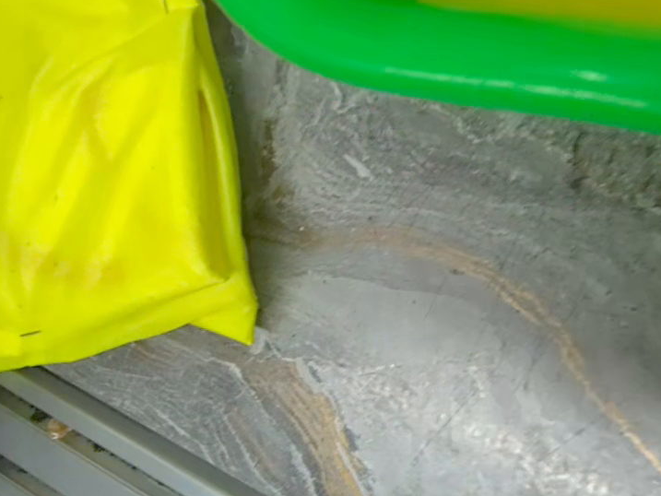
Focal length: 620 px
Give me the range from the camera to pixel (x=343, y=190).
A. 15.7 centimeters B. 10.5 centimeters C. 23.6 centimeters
C.
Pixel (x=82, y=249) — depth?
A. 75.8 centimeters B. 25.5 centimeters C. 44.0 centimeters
B.
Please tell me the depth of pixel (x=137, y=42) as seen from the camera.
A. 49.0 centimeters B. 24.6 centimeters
B.
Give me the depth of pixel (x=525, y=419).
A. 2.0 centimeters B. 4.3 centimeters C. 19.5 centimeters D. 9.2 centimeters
C.
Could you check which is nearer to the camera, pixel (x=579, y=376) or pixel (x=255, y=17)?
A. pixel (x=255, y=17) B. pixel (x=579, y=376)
A.
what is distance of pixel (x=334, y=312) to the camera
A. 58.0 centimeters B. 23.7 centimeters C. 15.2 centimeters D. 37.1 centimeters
B.
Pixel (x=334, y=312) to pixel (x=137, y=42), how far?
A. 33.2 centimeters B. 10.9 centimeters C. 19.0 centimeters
B.
